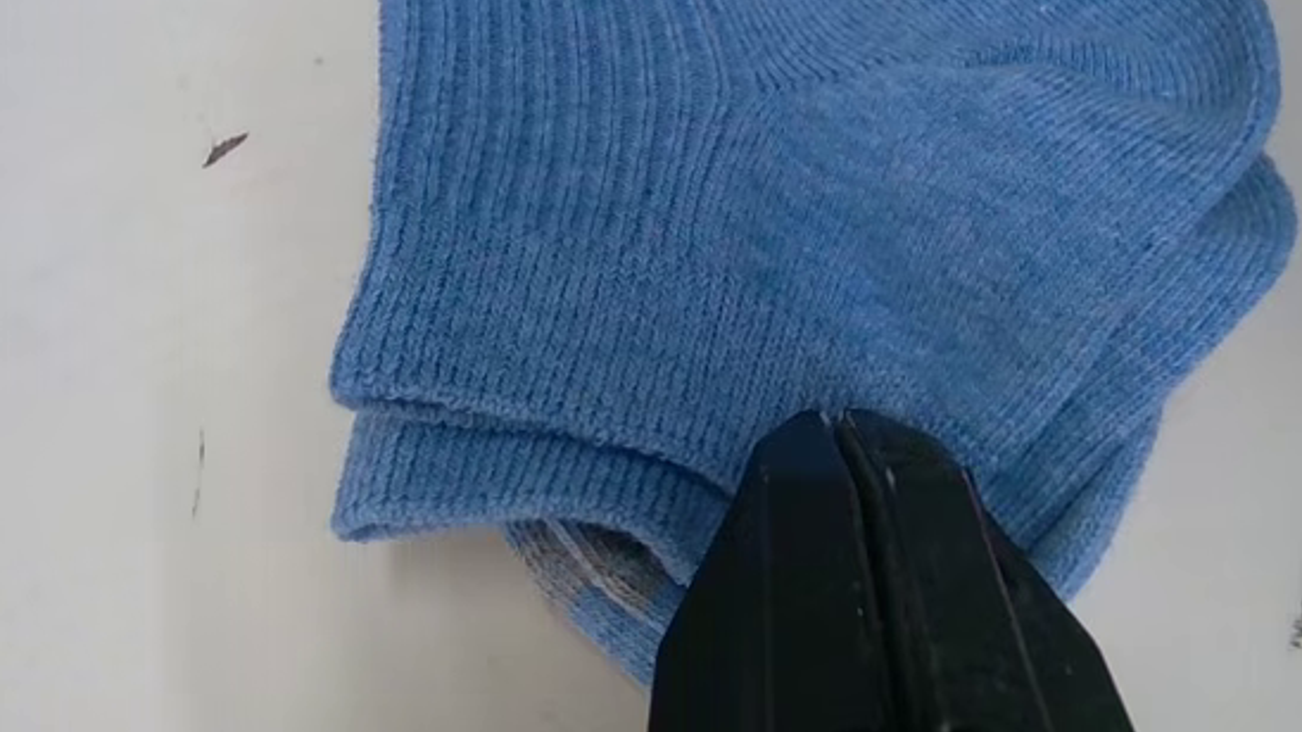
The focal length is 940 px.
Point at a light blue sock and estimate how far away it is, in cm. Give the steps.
Location: (808, 96)
Edge pixels: (352, 304), (1272, 119)
Span in the image = sqrt((1272 - 352)^2 + (304 - 119)^2) = 938 px
Real span: about 9.7 cm
Distance from the camera = focal length * real span / span in the image = 940 * 9.7 / 938 = 9.7 cm
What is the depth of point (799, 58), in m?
0.11
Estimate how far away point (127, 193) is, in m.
0.13
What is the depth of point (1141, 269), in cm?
9.3
